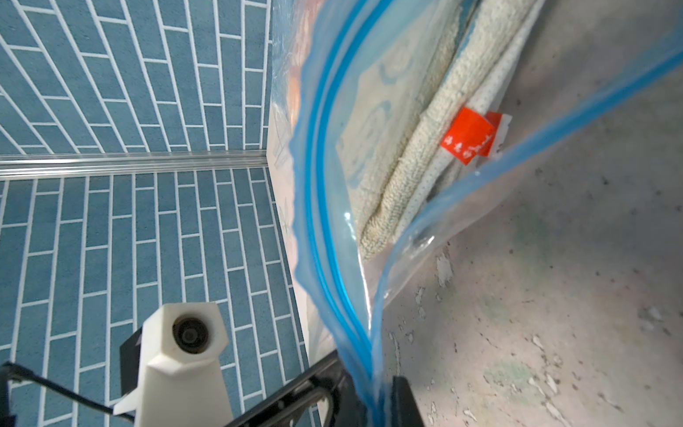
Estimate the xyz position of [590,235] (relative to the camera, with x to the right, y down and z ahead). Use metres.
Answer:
(0.090, 0.007, 0.097)

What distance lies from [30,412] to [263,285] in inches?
15.14

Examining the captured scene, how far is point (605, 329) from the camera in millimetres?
95

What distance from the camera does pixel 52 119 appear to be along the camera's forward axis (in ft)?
2.098

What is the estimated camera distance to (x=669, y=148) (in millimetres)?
76

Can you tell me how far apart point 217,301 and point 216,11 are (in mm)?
512

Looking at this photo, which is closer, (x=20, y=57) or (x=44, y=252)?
(x=20, y=57)

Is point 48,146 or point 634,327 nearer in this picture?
point 634,327

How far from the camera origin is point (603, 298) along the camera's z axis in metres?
0.095

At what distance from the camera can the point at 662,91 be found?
7.7cm

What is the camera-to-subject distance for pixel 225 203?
0.758 metres

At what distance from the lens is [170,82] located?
62.8 cm

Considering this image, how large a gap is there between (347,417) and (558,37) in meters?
0.136

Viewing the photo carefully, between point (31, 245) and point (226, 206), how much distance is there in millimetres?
338

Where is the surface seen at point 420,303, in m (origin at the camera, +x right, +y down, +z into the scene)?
(0.055, 0.058, 0.199)

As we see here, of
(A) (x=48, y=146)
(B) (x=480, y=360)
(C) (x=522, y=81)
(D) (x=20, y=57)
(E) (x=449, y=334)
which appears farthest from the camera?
(A) (x=48, y=146)

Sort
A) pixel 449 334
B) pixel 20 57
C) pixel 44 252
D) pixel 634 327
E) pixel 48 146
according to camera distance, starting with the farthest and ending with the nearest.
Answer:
pixel 48 146 > pixel 44 252 > pixel 20 57 > pixel 449 334 > pixel 634 327

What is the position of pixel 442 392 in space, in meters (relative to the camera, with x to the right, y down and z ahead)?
(0.067, 0.109, 0.186)

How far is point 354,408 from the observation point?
77 millimetres

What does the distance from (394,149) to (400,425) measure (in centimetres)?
9.6

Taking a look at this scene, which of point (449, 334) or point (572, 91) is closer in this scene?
point (572, 91)

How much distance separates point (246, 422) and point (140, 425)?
56mm

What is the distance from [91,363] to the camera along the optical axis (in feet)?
1.849
